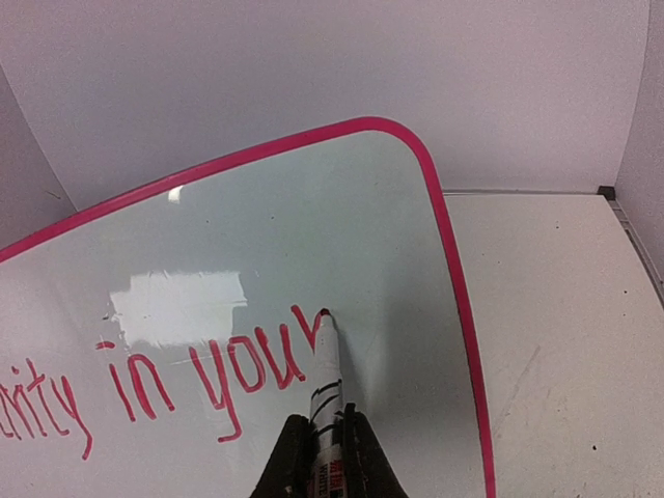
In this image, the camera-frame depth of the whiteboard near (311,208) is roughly 12.6cm.
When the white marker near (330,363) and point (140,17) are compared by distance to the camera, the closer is the white marker near (330,363).
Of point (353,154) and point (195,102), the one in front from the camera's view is point (353,154).
